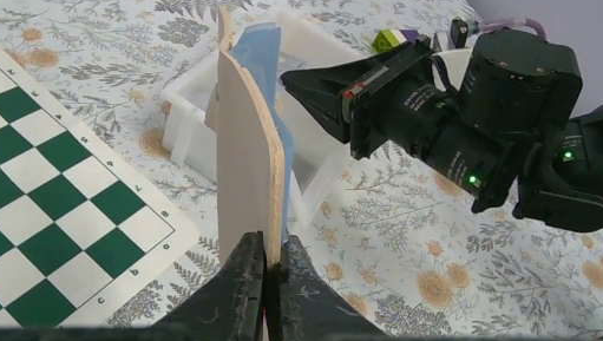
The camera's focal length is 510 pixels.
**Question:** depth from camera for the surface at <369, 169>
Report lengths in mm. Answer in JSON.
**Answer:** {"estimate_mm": 617}

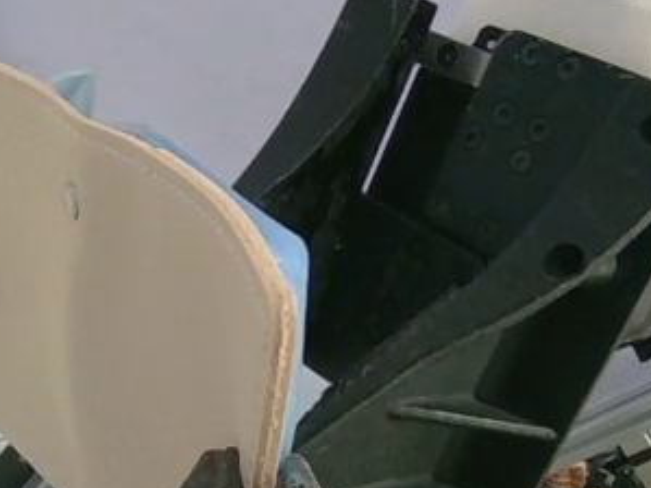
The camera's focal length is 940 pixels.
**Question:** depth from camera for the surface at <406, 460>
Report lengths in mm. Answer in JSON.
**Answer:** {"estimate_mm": 196}

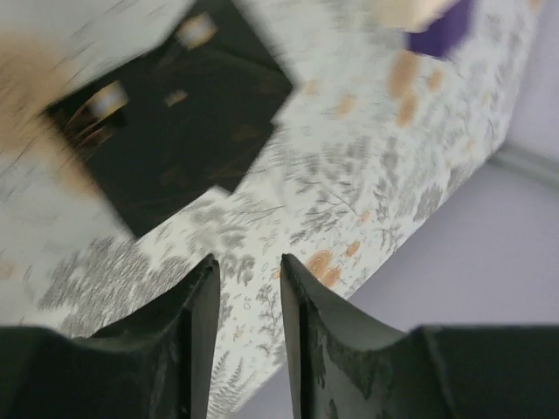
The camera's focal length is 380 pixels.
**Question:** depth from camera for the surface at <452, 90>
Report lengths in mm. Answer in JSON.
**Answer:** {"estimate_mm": 369}

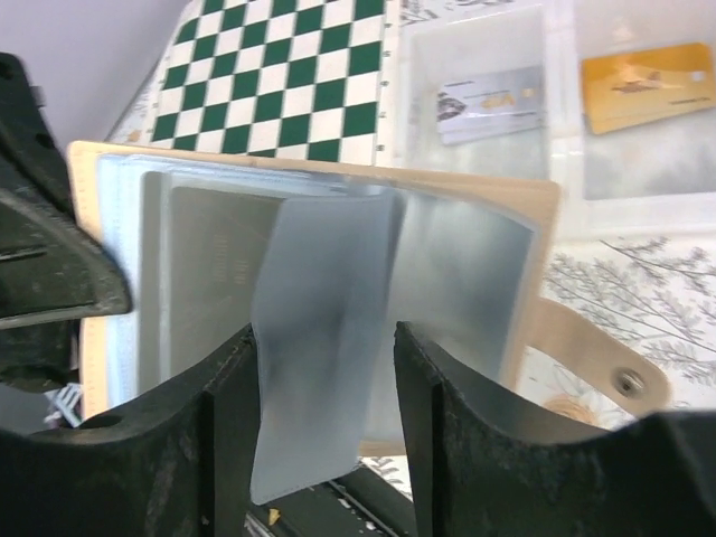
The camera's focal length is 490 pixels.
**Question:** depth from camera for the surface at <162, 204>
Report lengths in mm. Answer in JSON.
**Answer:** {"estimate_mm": 134}

